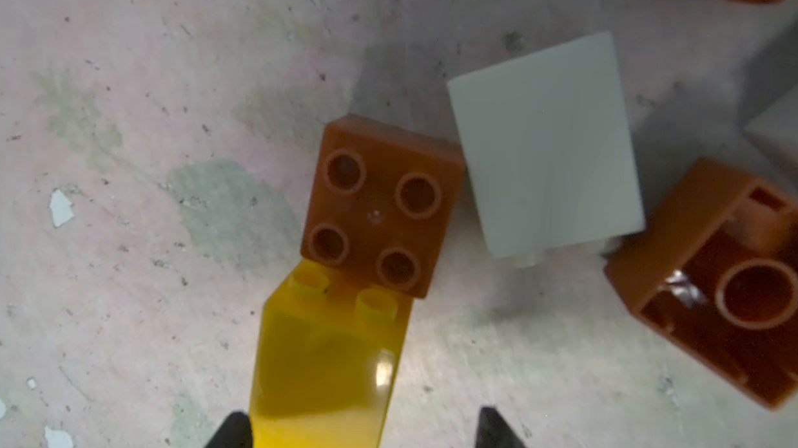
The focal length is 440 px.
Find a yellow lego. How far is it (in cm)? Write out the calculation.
Pixel: (330, 322)
Edge pixels: (257, 358), (391, 390)
Apparent size = sqrt((391 - 257)^2 + (390 - 358)^2) = 138 px
Actual size: about 3.1 cm
Distance from the camera = focal length * actual size / apparent size = 440 * 3.1 / 138 = 9.9 cm
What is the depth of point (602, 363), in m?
0.113
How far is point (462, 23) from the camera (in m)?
0.103
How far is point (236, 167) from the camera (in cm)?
12.6
